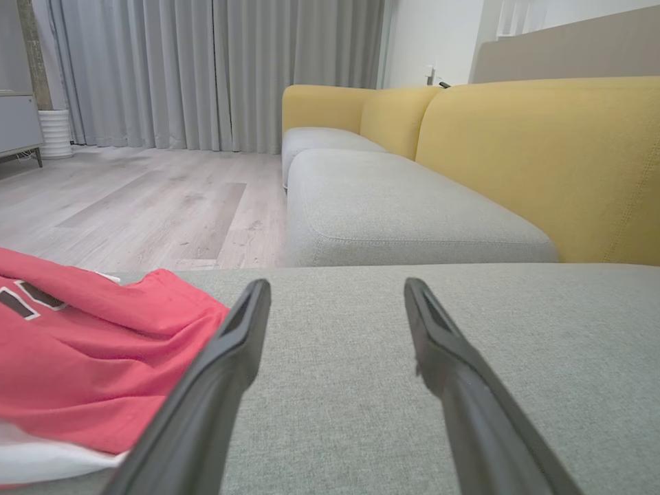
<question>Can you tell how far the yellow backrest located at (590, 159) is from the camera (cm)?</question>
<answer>68.5</answer>
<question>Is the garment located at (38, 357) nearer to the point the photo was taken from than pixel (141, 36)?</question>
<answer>Yes</answer>
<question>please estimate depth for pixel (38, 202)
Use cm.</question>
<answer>166.5</answer>
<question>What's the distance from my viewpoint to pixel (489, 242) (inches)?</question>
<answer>26.2</answer>
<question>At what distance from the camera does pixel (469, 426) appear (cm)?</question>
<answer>6.3</answer>
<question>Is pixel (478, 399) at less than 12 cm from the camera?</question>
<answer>Yes</answer>
